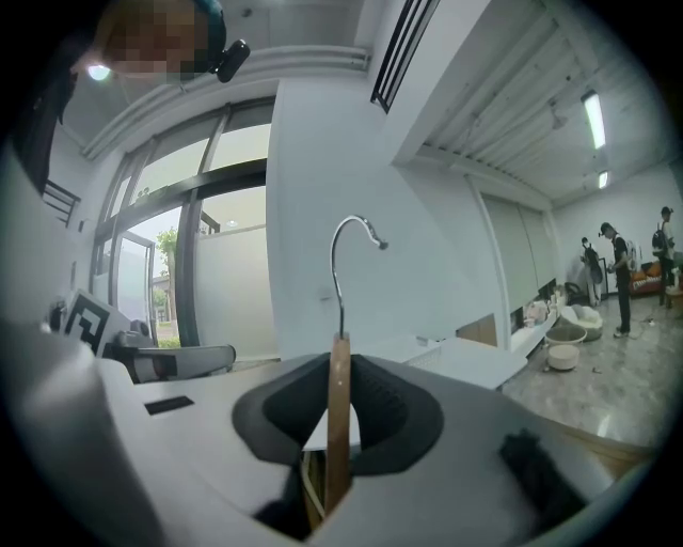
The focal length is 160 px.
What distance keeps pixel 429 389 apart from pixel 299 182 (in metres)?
1.450

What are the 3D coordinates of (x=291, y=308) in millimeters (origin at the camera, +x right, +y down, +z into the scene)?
(-360, 231, 1061)

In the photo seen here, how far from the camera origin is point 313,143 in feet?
4.161

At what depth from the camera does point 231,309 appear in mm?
1290

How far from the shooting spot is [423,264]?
1267mm

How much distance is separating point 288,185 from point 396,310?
4.292 feet

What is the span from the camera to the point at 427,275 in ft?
4.137

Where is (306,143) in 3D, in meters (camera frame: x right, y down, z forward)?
(-0.356, -1.240, 1.258)

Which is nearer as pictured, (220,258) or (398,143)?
(398,143)

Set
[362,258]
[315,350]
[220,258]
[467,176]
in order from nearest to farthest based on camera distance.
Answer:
1. [315,350]
2. [362,258]
3. [220,258]
4. [467,176]

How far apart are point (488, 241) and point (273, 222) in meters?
2.240

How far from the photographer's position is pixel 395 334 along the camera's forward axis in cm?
114.5

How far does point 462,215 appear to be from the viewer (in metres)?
1.456

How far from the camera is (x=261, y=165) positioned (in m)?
1.395

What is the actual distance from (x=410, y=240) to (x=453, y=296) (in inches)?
25.15

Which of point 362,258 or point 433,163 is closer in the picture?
point 362,258

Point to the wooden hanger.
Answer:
[338,418]

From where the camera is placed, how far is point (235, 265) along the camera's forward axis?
4.395 feet
